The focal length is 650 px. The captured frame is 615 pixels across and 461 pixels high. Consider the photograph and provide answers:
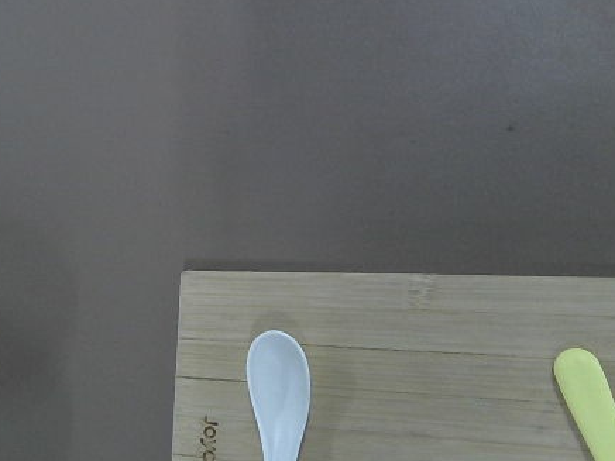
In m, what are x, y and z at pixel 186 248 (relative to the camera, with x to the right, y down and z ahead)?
(-0.077, 0.012, 0.413)

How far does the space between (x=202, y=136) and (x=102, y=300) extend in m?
0.126

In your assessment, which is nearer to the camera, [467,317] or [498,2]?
[467,317]

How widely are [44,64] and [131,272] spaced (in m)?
0.164

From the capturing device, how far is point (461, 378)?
35.4 centimetres

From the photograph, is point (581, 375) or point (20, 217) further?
point (20, 217)

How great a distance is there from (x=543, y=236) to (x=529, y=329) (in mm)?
54

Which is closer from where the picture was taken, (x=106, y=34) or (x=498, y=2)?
(x=498, y=2)

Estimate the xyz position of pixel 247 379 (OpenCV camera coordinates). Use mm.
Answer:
(-35, 87, 380)

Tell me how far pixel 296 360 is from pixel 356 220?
0.090 m

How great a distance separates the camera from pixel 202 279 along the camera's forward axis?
0.393 metres

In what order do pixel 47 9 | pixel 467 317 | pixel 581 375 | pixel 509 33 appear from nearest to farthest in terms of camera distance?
pixel 581 375
pixel 467 317
pixel 509 33
pixel 47 9

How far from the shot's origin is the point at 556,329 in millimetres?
346

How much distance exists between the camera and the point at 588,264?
361 mm

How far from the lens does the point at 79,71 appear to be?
442 millimetres

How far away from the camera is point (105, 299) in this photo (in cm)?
42.2

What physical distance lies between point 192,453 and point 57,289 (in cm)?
14.3

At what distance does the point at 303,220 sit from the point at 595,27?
0.198 metres

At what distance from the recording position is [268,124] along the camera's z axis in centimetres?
40.9

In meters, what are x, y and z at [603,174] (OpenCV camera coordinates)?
(0.161, -0.031, 0.364)

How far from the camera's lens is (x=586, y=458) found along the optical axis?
337 millimetres

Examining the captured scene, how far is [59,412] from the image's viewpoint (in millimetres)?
420

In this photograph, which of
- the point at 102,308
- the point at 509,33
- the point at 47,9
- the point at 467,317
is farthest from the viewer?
the point at 47,9
